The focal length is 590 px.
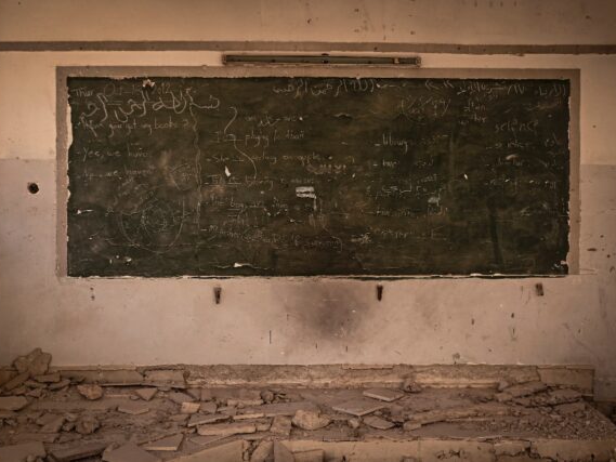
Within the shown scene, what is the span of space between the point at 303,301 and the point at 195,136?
1.63m

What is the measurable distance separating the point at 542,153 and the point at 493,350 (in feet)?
5.58

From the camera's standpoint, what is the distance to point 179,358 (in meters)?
4.94

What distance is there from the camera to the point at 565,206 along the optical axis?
4.91 metres

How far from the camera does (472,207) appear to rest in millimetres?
4903

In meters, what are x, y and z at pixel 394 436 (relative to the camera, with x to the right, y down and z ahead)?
(0.61, 1.44, 4.12)

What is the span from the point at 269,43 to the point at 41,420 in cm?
337

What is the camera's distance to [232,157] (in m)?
4.86

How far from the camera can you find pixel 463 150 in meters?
4.88

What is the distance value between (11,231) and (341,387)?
119 inches

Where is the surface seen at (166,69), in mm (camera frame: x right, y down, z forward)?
(-1157, -1317, 4815)

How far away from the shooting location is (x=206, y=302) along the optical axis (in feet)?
16.1

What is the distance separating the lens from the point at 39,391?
15.4 feet

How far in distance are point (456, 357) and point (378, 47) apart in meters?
2.67

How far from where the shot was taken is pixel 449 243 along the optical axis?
4916 mm

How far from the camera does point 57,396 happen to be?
15.3 feet

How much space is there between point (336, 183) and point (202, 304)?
1.50 metres

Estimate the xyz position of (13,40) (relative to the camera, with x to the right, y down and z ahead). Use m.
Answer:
(-2.40, -1.55, 4.81)
